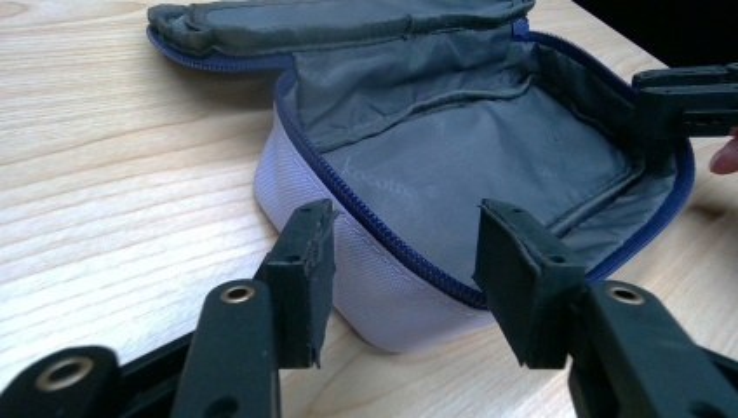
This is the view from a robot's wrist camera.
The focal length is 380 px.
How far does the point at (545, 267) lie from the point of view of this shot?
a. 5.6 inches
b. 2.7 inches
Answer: b
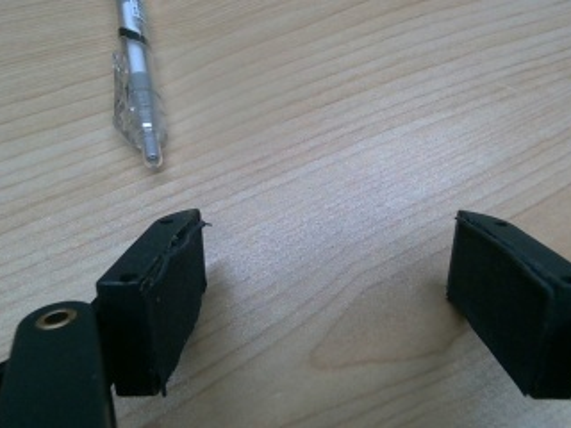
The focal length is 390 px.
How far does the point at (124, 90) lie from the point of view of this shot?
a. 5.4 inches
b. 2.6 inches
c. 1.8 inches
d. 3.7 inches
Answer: a
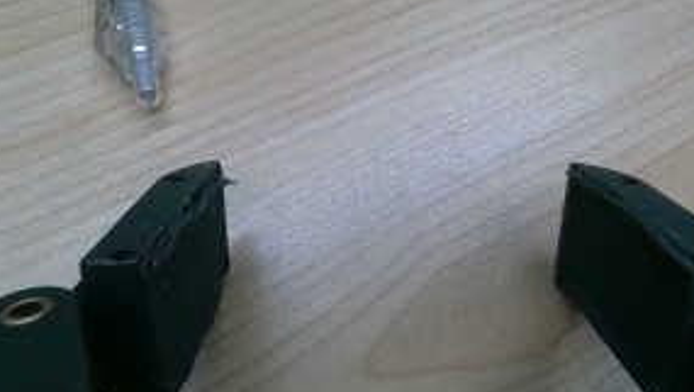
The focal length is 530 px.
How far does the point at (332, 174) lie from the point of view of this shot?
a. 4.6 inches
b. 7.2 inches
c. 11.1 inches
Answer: a
